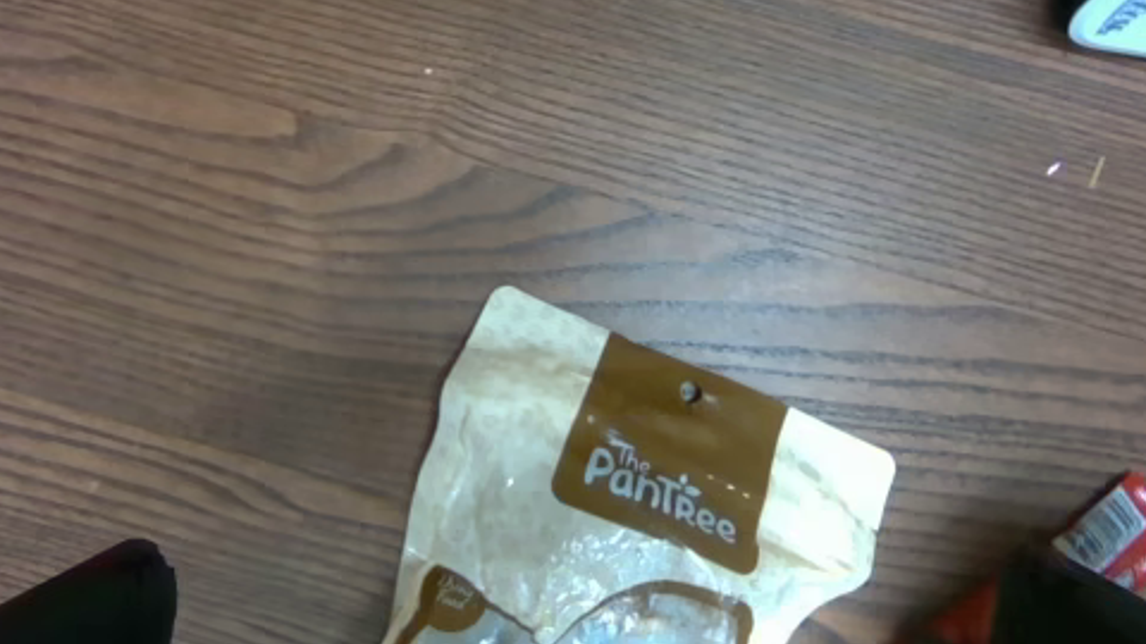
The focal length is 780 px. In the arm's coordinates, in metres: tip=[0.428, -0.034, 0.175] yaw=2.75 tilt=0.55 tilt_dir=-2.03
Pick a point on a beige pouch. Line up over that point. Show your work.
Beige pouch: at (648, 511)
Going straight down, the gripper lands at: (548, 460)
Offset right in the picture ≈ 0.032 m
Offset up in the picture ≈ -0.016 m
Picture right, in the arm's axes = (cos(yaw), sin(yaw)) = (cos(2.75), sin(2.75)) = (-0.924, 0.382)
Picture up, in the arm's axes = (-sin(yaw), cos(yaw)) = (-0.382, -0.924)
Move = offset right × picture right + offset up × picture up = 0.032 × (-0.924, 0.382) + (-0.016) × (-0.382, -0.924) = (-0.023, 0.027) m
Goal = tip + move = (0.428, -0.034) + (-0.023, 0.027) = (0.405, -0.007) m
Distance to move = √((-0.023)² + 0.027²) = 0.035 m
Already lined up (within 0.02 m)? 0.035 ≥ 0.02, so no
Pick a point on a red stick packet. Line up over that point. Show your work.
Red stick packet: at (1125, 537)
Going straight down, the gripper lands at: (548, 460)
Offset right in the picture ≈ 0.206 m
Offset up in the picture ≈ -0.028 m
Picture right, in the arm's axes = (cos(yaw), sin(yaw)) = (cos(2.75), sin(2.75)) = (-0.924, 0.382)
Picture up, in the arm's axes = (-sin(yaw), cos(yaw)) = (-0.382, -0.924)
Move = offset right × picture right + offset up × picture up = 0.206 × (-0.924, 0.382) + (-0.028) × (-0.382, -0.924) = (-0.180, 0.105) m
Goal = tip + move = (0.428, -0.034) + (-0.180, 0.105) = (0.248, 0.071) m
Distance to move = √((-0.180)² + 0.105²) = 0.208 m
Already lined up (within 0.02 m)? 0.208 ≥ 0.02, so no
